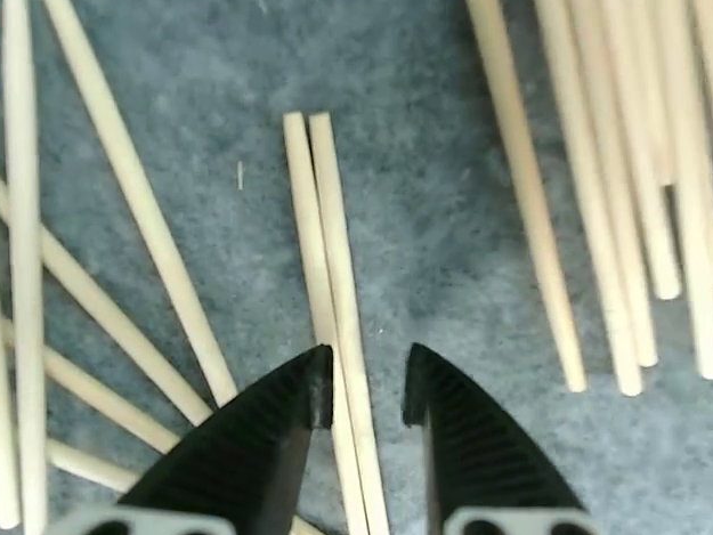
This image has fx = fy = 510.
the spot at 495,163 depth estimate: 0.116 meters
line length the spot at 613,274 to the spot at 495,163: 0.039 meters
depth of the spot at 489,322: 0.129 meters
